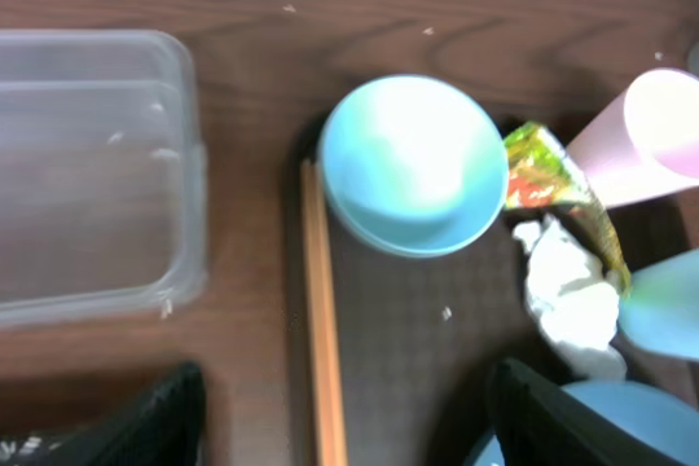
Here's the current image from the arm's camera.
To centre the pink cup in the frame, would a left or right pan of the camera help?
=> Right.
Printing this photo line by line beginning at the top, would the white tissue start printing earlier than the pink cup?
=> No.
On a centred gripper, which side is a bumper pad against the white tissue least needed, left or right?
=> Left.
